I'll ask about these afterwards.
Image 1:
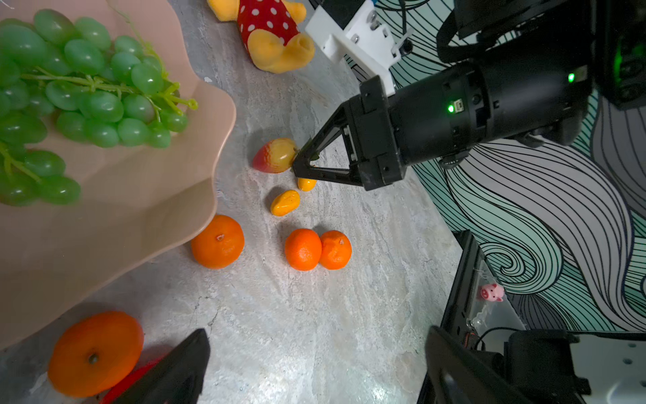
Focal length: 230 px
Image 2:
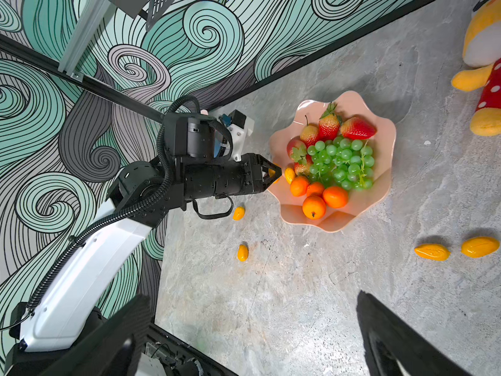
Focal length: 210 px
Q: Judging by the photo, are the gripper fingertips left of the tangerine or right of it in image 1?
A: right
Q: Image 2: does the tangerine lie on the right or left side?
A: right
